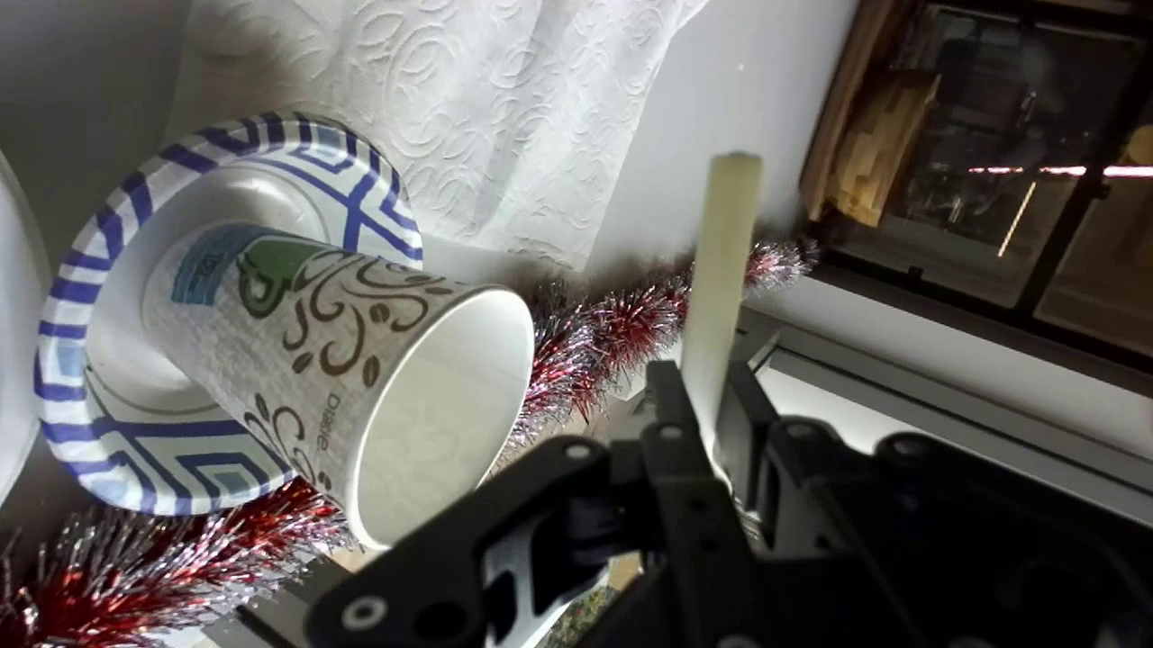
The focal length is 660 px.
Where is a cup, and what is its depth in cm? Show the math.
Position in the image: (362, 356)
Opposite edges: (257, 436), (414, 270)
Size in the image = √((414 - 257)² + (436 - 270)²) = 228 px
Physical size ≈ 6.8 cm
Distance = focal length × physical size / size in the image = 660 × 6.8 / 228 = 19.7 cm
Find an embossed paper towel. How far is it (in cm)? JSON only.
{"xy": [494, 88], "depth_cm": 33.9}
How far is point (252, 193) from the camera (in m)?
0.234
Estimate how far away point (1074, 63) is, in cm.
160.8
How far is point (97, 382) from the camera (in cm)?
20.5
